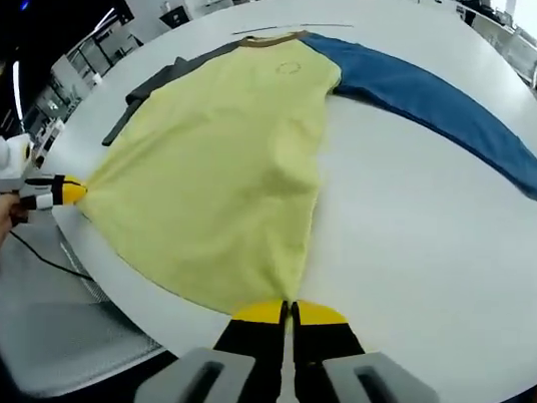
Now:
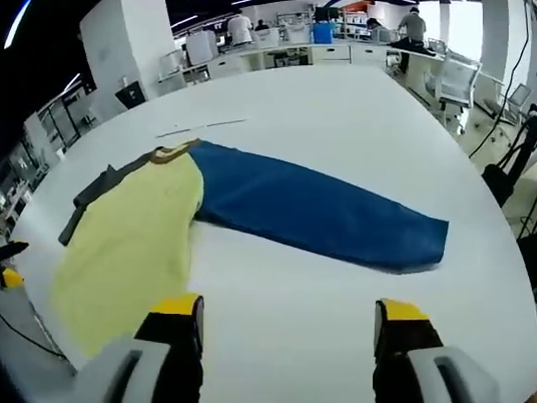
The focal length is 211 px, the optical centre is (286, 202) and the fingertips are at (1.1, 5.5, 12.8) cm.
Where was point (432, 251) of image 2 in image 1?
out of view
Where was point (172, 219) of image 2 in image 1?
[297, 91]
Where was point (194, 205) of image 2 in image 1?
[333, 77]
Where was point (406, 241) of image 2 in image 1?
[530, 171]
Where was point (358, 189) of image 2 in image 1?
[489, 113]
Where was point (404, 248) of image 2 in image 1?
[530, 176]
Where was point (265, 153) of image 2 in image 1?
[395, 56]
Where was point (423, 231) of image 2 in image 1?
out of view
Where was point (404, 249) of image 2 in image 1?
[530, 177]
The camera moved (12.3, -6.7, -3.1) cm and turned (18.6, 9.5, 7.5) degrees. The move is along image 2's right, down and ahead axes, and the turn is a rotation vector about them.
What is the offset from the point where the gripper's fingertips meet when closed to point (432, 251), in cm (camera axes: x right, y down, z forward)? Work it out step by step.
Match in image 1: out of view, so can't triangulate
Estimated depth: about 17.8 cm
Right of the camera: about 15.2 cm
Down from the camera: about 5.1 cm
Offset = (right, down, depth) - fingertips = (15.2, 5.1, 17.8) - (1.1, 5.5, 12.8) = (14.1, -0.4, 5.0) cm
Between the fingers? no
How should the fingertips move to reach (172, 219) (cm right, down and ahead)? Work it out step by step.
Match in image 1: (297, 91)
Lens distortion: too large to triangulate
Estimated depth: about 26.1 cm
Right of the camera: about -15.8 cm
Down from the camera: about 2.2 cm
Offset = (right, down, depth) - fingertips = (-15.8, 2.2, 26.1) - (1.1, 5.5, 12.8) = (-16.9, -3.3, 13.3) cm
Between the fingers? no
